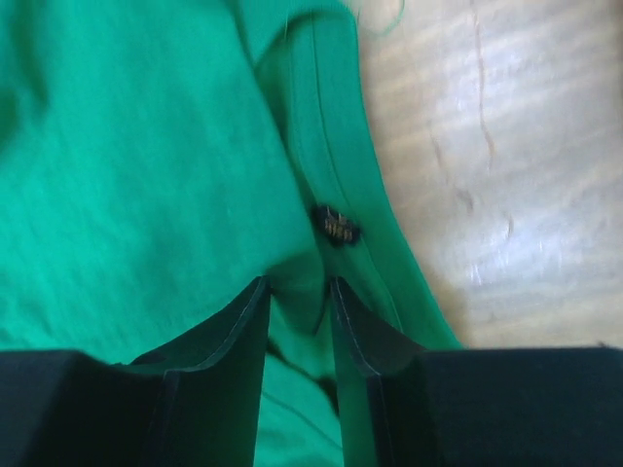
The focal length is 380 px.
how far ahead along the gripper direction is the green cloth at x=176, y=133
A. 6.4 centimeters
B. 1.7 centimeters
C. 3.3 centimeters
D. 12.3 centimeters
C
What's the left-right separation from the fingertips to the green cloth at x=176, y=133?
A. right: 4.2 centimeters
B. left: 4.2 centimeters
B
